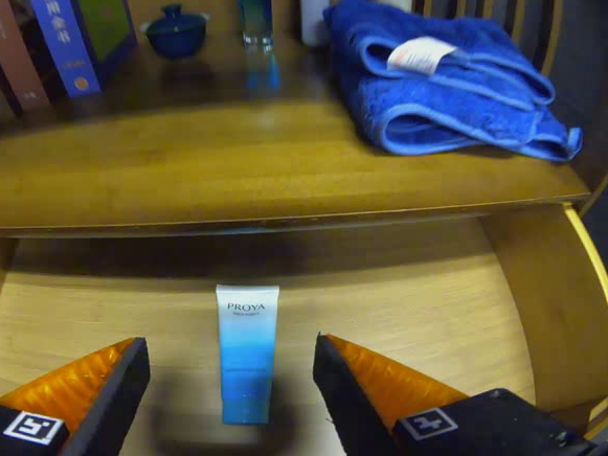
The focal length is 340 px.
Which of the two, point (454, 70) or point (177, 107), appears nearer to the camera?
point (454, 70)

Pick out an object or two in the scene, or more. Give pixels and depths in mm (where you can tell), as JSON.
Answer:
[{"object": "small dark lidded cup", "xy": [175, 30], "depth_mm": 275}, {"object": "drawer", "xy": [560, 302]}, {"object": "countertop", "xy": [224, 177], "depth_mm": 189}, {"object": "folded blue towel", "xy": [444, 83], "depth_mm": 179}, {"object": "tube", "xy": [247, 355]}]

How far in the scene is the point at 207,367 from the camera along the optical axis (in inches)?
8.97

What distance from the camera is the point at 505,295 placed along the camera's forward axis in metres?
0.274

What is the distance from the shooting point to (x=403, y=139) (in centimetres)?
19.5

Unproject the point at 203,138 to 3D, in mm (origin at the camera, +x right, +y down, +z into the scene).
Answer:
(-65, -69, 214)

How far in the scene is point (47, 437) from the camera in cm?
4.9

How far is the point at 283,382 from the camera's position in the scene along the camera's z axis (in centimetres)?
22.6

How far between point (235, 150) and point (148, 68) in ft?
0.696

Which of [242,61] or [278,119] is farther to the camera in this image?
[242,61]

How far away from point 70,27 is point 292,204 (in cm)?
28.2

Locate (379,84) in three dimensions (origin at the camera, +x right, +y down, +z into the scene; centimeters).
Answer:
(4.9, -9.5, 18.3)

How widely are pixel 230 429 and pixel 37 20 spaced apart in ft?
1.492

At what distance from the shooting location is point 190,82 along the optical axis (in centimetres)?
27.7

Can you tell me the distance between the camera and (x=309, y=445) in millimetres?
196

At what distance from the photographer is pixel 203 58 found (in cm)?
32.0

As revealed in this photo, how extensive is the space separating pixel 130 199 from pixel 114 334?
0.469 feet
